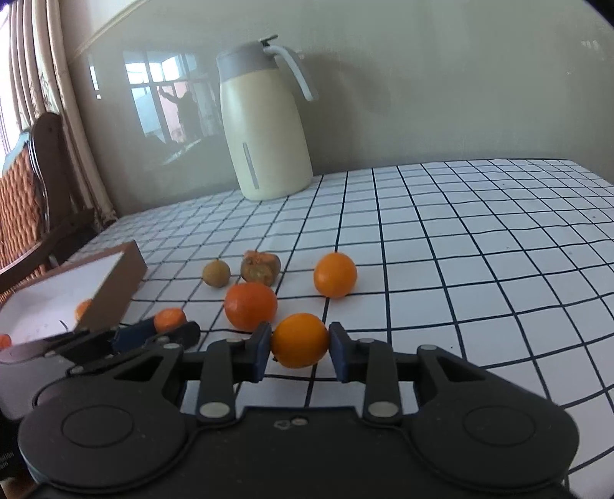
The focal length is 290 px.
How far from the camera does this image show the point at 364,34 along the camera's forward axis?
0.401 metres

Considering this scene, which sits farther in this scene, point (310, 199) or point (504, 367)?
point (310, 199)

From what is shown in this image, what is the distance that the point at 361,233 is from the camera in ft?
1.013

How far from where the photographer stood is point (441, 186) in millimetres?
378

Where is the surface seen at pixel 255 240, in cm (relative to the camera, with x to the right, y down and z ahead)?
(-5.9, -2.6, 35.7)

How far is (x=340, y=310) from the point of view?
0.703 ft

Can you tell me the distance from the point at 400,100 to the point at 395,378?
53.8 cm

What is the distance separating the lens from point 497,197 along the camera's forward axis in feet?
1.029

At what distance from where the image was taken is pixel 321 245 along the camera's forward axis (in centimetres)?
30.9

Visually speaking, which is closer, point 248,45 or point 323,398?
point 323,398

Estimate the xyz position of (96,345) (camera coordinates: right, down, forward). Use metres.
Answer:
(-0.144, 0.059, 0.157)

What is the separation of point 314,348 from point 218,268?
0.172m

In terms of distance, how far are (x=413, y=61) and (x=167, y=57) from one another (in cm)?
52.7

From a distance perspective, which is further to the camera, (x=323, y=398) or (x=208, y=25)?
(x=208, y=25)

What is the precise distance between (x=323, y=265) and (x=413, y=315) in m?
0.078

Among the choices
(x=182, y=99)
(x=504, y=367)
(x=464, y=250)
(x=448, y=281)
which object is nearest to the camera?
(x=504, y=367)

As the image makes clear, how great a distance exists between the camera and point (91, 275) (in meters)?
0.335

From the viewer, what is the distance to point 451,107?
0.440 m

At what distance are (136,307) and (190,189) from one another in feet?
1.442

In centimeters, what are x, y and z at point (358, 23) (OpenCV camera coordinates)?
(10.5, -44.4, 39.1)

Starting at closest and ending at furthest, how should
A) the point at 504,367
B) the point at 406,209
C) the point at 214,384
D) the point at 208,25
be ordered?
1. the point at 214,384
2. the point at 504,367
3. the point at 406,209
4. the point at 208,25

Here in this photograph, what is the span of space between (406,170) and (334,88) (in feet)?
0.681

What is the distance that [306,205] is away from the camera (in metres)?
0.415
